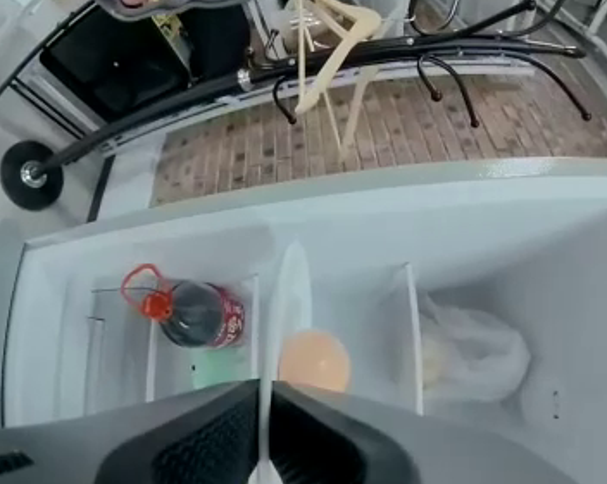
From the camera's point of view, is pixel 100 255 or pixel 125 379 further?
pixel 125 379

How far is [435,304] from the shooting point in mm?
476

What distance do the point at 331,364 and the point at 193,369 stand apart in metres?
0.395

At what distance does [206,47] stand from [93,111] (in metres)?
0.525

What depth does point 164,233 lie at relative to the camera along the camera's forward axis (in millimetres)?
235

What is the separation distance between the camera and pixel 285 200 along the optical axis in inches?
8.59

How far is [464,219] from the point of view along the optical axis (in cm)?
21.3

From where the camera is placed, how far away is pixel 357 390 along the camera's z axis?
520 millimetres

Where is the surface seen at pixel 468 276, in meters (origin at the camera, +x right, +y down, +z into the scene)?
(0.278, 0.055, 0.404)

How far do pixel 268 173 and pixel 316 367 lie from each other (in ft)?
2.905

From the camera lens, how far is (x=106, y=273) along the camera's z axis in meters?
0.321

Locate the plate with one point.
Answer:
(283, 314)

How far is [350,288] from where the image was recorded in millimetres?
468

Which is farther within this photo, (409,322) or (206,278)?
(206,278)

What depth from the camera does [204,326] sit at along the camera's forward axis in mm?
345

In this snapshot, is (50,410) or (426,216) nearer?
(426,216)

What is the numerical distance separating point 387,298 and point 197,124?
1.110 m

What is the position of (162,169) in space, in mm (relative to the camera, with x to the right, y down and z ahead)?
(-625, -335, 1057)

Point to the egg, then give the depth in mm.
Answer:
(314,360), 132 mm
